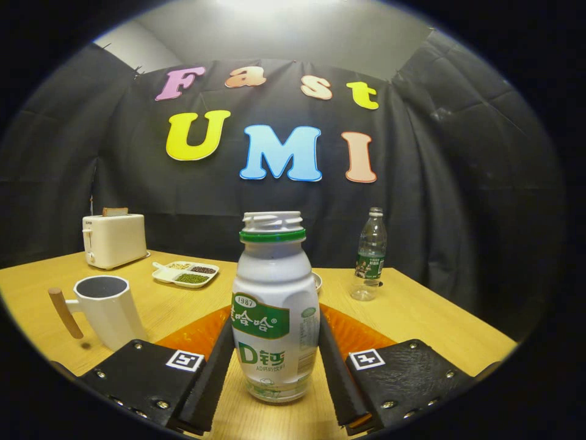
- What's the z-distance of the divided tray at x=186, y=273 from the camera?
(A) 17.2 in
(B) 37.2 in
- (A)
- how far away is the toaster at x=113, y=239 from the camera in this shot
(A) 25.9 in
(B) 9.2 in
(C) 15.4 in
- (C)
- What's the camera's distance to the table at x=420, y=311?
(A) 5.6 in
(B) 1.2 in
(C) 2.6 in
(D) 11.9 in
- (D)
